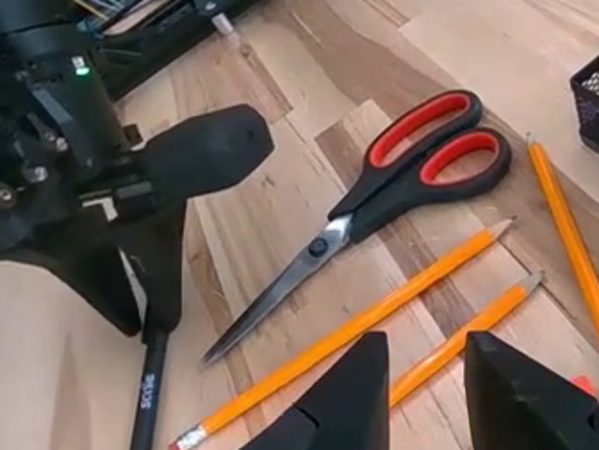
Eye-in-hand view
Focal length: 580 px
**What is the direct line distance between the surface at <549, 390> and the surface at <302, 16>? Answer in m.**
Around 0.444 metres, point to point.

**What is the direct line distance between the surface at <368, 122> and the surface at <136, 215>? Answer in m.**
Around 0.148 metres, point to point.

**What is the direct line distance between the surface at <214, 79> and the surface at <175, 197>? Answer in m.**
Around 0.235 metres, point to point.

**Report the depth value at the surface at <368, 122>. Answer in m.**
Somewhere near 0.352 metres.

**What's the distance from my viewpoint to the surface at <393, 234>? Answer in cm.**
About 28.8 centimetres.

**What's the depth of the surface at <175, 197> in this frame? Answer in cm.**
Its depth is about 27.3 centimetres.

